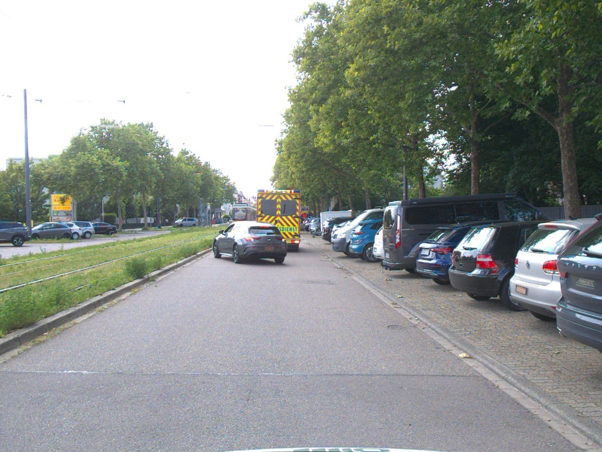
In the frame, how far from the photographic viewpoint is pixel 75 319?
917cm

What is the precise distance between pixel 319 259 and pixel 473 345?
17.5m

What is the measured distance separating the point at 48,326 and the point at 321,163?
50274mm

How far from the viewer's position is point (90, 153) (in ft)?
193

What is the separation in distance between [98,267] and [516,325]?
13480 millimetres

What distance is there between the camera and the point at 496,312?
32.8 ft

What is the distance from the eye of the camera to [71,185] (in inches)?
2202

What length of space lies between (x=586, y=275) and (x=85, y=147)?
2271 inches

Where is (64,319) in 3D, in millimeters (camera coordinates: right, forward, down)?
(-3435, 8893, 1292)

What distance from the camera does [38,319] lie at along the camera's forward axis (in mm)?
8231

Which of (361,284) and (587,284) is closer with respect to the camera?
(587,284)

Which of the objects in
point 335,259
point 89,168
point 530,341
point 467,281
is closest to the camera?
point 530,341

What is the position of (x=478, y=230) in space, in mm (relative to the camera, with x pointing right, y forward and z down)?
(3358, 11437, 85)

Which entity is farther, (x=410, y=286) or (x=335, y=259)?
(x=335, y=259)

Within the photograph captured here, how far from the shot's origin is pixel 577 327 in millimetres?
5711

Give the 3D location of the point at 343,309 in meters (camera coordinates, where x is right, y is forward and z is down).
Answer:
(0.75, 10.74, 1.41)

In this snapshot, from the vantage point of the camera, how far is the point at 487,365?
6.74m

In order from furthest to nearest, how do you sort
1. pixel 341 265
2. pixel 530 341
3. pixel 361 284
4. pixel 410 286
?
pixel 341 265, pixel 361 284, pixel 410 286, pixel 530 341

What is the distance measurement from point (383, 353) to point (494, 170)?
116ft

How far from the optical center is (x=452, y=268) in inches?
443

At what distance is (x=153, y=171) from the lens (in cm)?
7688

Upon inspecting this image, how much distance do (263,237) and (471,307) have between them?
11394 millimetres

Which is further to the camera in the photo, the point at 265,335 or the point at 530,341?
the point at 265,335
